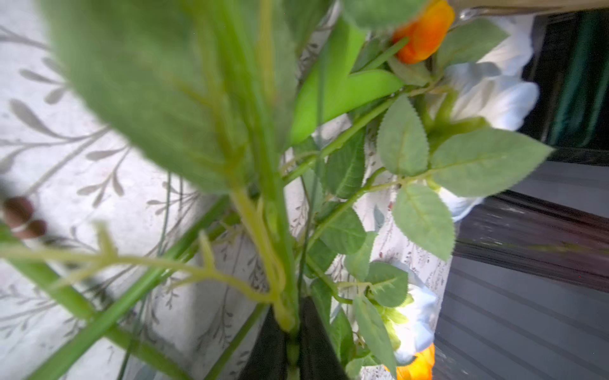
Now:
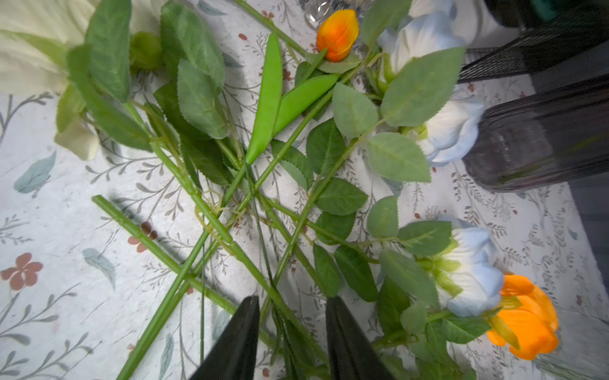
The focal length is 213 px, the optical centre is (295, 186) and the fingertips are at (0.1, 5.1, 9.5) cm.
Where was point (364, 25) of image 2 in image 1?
[445, 40]
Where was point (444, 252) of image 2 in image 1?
[400, 306]
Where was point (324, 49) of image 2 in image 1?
[405, 39]
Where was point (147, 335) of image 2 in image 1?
out of view
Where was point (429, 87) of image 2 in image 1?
[493, 166]
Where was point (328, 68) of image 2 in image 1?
[395, 67]
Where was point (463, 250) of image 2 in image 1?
[413, 307]
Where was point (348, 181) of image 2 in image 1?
[355, 212]
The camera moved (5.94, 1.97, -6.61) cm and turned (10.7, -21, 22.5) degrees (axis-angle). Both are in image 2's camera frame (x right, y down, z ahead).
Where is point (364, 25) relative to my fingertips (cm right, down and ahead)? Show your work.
Same point in image 1: (445, 40)
Lens distortion: small
Without the rotation = (445, 40) rotated by (-10.7, 21, -22.5) degrees = (481, -11)
Parallax in x = 481 − 364 = 117 px
Pixels from centre = 481 − 295 = 186 px
Depth = (focal length × move right − pixels from centre × move ahead) ÷ parallax = (213 × 5.94 − 186 × (-6.61)) ÷ 117 = (1265.22 − (-1229.46)) ÷ 117 = 2494.68 ÷ 117 = 21.3 cm
Right of the camera ≈ 7.0 cm
Down from the camera ≈ -15.0 cm
From the fingertips = (right, down, depth) − fingertips = (7.0, -15.0, 21.3) − (0.1, 5.1, 9.5) = (6.9, -20.1, 11.8) cm
Would the fingertips close on that exact spot? no
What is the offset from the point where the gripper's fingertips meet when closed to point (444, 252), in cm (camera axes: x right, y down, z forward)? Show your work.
Same point in image 1: (400, 306)
Lens distortion: small
Without the rotation = (400, 306) rotated by (-10.7, 21, -22.5) degrees = (635, 329)
Parallax in x = 635 − 444 = 191 px
Pixels from centre = 635 − 295 = 340 px
Depth = (focal length × move right − pixels from centre × move ahead) ÷ parallax = (213 × 5.94 − 340 × (-6.61)) ÷ 191 = (1265.22 − (-2247.4)) ÷ 191 = 3512.62 ÷ 191 = 18.4 cm
Right of the camera ≈ 13.0 cm
Down from the camera ≈ 5.4 cm
From the fingertips = (right, down, depth) − fingertips = (13.0, 5.4, 18.4) − (0.1, 5.1, 9.5) = (12.9, 0.3, 8.9) cm
Would the fingertips close on that exact spot? no
